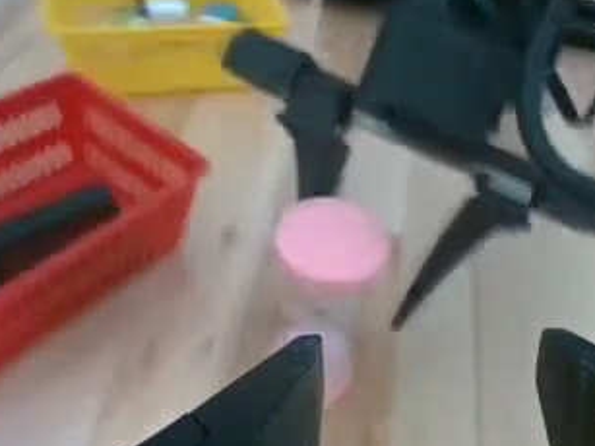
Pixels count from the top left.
Depth reading at the spot at 287,92 (centimeters)? Roughly is fine. Answer: Roughly 27cm
Camera-to-spot at 537,445 range (centimeters)? Roughly is fine. Answer: Roughly 29cm
Taking 50cm as the threshold, is the spot at 146,136 beyond it from the camera? Write 1 for yes and 0 for no. Answer: 0
In this picture, how far from the camera is the spot at 169,121 (centimeters)? Roughly is fine. Answer: Roughly 44cm
